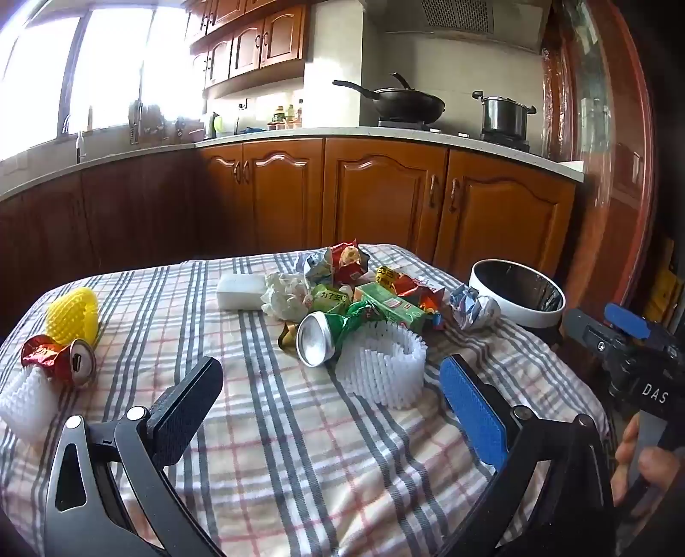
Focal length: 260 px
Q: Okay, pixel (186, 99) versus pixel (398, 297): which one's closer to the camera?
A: pixel (398, 297)
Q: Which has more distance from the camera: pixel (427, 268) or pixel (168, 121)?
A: pixel (168, 121)
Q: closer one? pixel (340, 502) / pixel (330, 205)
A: pixel (340, 502)
